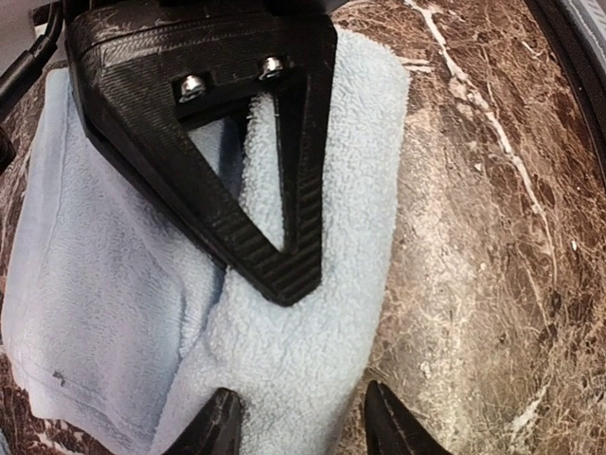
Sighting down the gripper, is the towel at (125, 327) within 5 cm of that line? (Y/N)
N
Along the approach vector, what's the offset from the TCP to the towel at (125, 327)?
Roughly 1.0 in.
